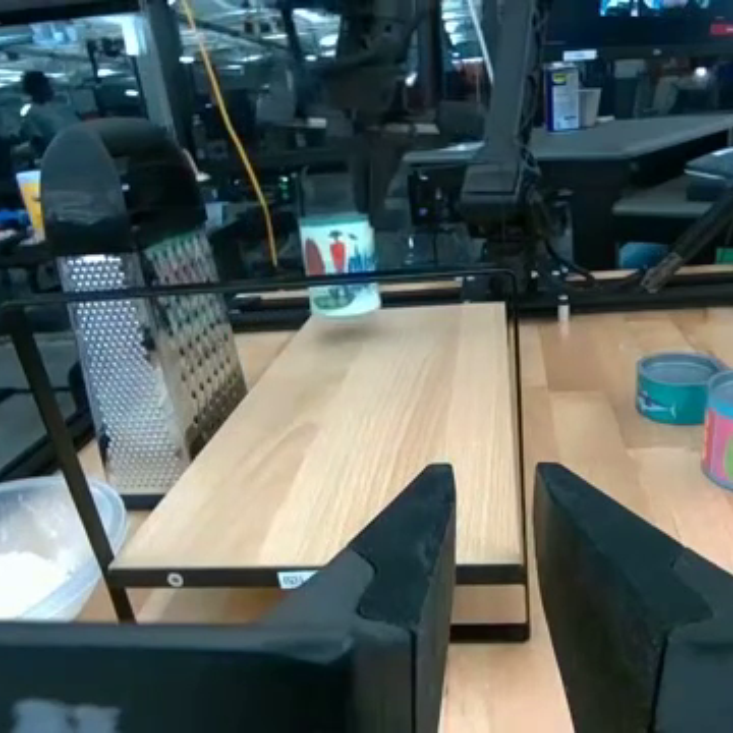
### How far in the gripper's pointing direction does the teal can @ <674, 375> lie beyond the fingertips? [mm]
Depth-wise, along the approach, the teal can @ <674, 375> lies in front of the fingers by 374 mm.

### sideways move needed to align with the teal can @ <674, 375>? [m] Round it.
In the left-right direction, the teal can @ <674, 375> is displaced from the claw by 0.18 m right.

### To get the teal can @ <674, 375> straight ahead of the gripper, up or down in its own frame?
To aim directly at the teal can @ <674, 375>, the end effector must shift, in its own frame, down.

